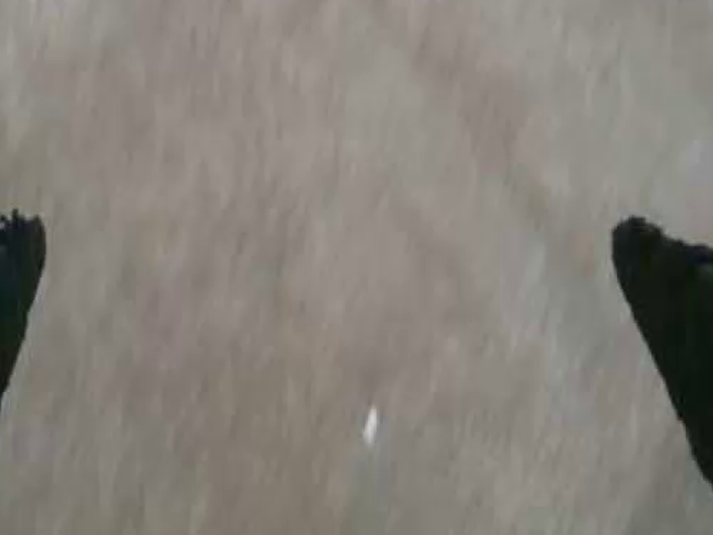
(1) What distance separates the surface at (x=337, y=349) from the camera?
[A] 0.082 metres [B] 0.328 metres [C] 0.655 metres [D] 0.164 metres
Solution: [B] 0.328 metres
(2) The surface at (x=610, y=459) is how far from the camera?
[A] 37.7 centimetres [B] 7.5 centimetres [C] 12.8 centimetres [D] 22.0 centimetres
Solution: [A] 37.7 centimetres
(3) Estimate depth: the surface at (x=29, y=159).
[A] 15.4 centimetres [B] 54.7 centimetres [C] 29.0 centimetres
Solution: [C] 29.0 centimetres
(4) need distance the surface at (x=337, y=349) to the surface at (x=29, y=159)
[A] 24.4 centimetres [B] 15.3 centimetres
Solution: [B] 15.3 centimetres
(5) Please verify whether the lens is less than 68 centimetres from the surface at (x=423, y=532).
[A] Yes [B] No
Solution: [A] Yes
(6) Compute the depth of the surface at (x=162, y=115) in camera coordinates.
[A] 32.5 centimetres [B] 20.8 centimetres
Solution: [A] 32.5 centimetres
